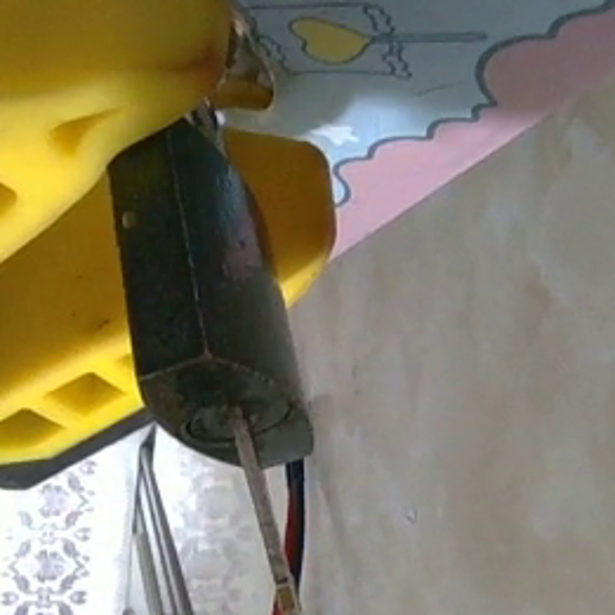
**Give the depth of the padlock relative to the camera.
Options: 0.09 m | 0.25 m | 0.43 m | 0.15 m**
0.09 m

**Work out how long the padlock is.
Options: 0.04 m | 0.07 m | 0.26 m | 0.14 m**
0.04 m

